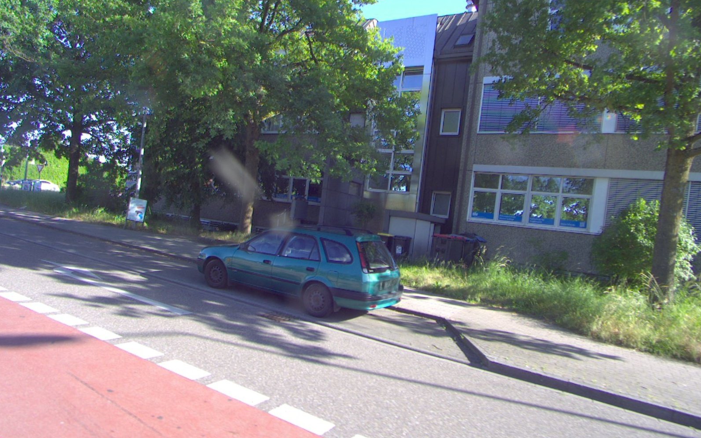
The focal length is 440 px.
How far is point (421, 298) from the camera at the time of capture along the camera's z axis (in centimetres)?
976

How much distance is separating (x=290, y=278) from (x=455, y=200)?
14185 mm

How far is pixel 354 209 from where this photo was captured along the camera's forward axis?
1926cm

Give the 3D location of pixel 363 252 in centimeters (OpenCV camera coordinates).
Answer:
(21, 54, 725)

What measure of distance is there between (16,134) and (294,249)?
73.4 ft

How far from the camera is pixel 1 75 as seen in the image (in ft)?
61.0

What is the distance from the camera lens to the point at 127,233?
15.5m

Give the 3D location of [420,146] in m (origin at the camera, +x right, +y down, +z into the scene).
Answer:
(3.25, -3.30, 20.78)

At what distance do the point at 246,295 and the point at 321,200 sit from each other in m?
15.4

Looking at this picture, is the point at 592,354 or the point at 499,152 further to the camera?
the point at 499,152

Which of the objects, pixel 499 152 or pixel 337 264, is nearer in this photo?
pixel 337 264

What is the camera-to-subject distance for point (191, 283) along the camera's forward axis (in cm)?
870

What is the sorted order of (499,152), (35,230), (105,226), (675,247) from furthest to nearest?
(499,152), (105,226), (35,230), (675,247)

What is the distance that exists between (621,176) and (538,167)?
2894 mm

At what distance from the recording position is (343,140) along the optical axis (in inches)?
432

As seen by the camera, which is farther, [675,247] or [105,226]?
[105,226]

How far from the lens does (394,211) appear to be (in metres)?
21.1

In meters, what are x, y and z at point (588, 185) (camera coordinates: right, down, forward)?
(10.50, -1.41, 19.76)

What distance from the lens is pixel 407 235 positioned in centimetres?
1724

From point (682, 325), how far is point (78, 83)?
15.8 meters

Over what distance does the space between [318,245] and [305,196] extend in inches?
665

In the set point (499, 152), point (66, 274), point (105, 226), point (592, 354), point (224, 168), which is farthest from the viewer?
point (224, 168)

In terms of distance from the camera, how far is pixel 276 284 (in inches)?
303
